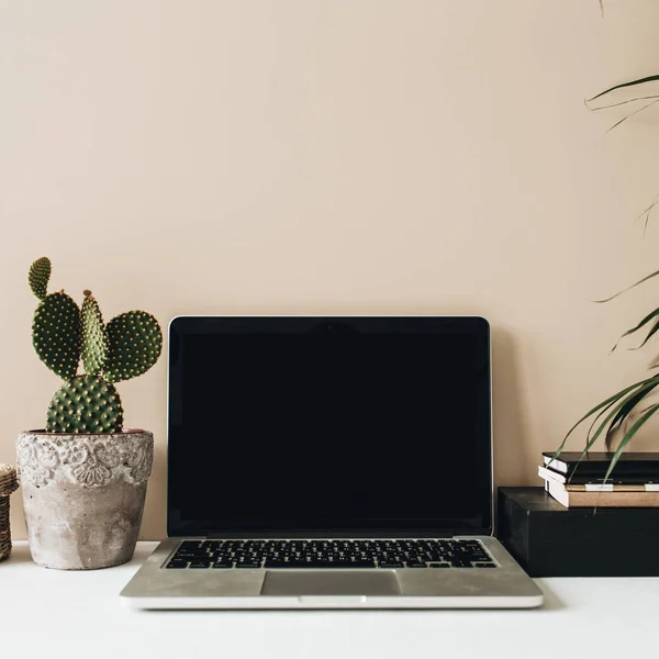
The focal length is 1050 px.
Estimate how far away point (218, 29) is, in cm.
108.6
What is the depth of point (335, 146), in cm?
108.4
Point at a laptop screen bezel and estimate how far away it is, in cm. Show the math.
Position in the image: (279, 324)
Endpoints: (169, 412), (490, 443)
Apparent size = √((490 − 169)² + (443 − 412)²) = 322 px
Real size ≈ 31.6 cm
Distance = focal length × real size / apparent size = 1050 × 31.6 / 322 = 103.0 cm
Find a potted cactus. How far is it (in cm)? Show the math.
Position in the image: (85, 433)
Endpoints: (82, 569), (89, 292)
Apparent size = √((89 − 82)² + (569 − 292)²) = 277 px
Real size ≈ 25.1 cm
Distance = focal length × real size / apparent size = 1050 × 25.1 / 277 = 95.1 cm
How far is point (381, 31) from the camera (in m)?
1.09
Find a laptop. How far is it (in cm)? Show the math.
Position in the image: (328, 468)
Endpoints: (170, 465), (490, 471)
Apparent size = √((490 − 170)² + (471 − 465)²) = 320 px
Real size ≈ 31.1 cm
Distance = focal length × real size / apparent size = 1050 × 31.1 / 320 = 102.0 cm
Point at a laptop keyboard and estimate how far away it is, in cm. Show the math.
Position in the image: (331, 556)
Endpoints: (172, 556), (489, 556)
Apparent size = 489 − 172 = 317 px
Real size ≈ 28.0 cm
Distance = focal length × real size / apparent size = 1050 × 28.0 / 317 = 92.7 cm
